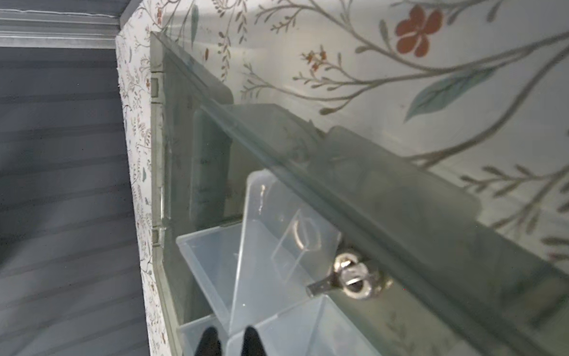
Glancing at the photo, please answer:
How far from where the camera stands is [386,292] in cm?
14.4

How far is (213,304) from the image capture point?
0.145m

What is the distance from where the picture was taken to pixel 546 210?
99 mm

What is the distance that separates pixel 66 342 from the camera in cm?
59.9

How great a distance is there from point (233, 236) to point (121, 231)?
0.550 metres

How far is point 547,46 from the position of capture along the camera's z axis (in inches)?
3.62

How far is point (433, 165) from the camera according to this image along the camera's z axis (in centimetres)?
12.0

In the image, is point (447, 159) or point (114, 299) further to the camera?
point (114, 299)

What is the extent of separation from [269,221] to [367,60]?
0.071 m

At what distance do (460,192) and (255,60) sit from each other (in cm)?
12.8

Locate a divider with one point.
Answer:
(236, 268)

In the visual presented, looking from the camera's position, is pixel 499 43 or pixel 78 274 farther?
pixel 78 274

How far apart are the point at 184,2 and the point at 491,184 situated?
0.832 feet

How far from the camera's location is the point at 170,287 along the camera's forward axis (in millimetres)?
412

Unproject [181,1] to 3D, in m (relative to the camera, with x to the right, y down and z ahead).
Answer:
(-0.090, -0.144, 0.263)

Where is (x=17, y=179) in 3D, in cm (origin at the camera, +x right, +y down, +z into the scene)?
(-47.7, 0.4, 50.7)

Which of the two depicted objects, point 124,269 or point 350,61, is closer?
point 350,61

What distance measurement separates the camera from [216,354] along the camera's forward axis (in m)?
0.080
